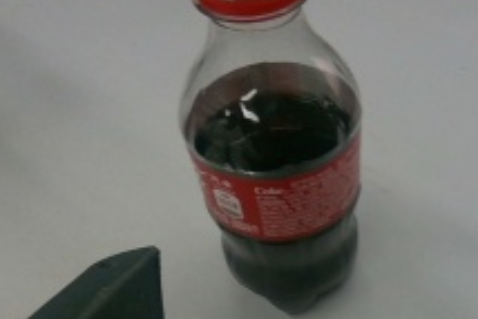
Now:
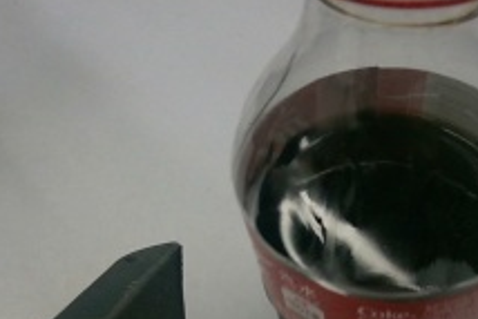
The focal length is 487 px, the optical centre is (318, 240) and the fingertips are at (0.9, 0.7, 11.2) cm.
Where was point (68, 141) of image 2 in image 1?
[59, 144]
